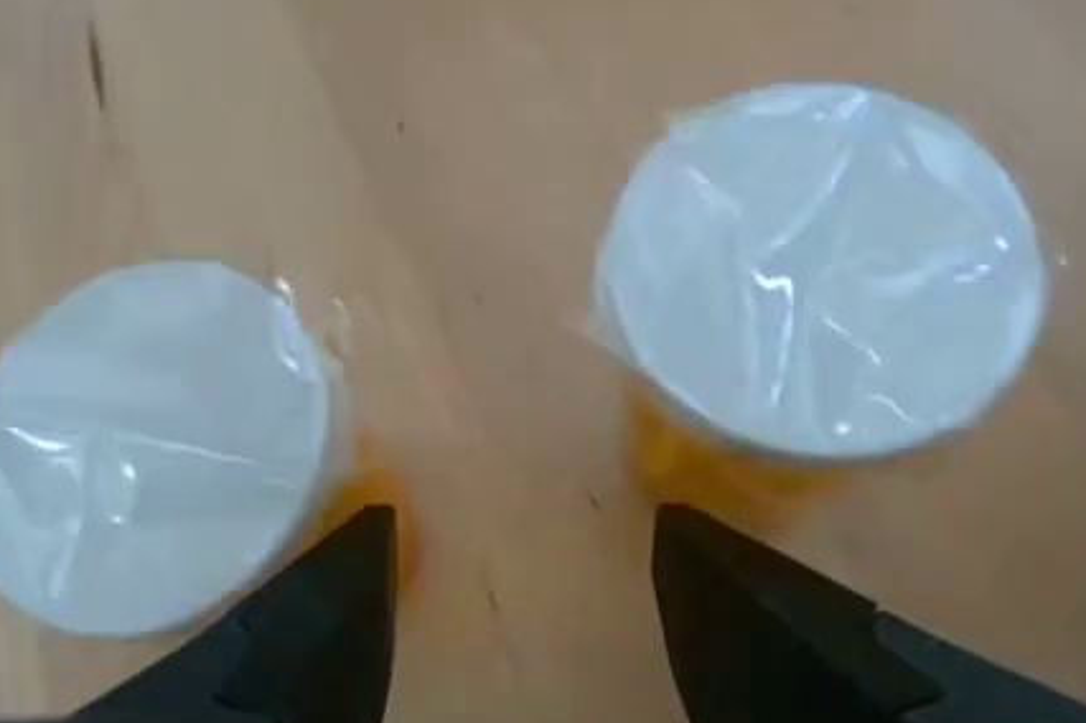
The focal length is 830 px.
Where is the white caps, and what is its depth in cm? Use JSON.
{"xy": [822, 271], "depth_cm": 8.6}
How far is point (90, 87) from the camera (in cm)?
20.2
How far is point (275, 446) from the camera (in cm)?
9.0
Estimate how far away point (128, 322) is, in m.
0.097
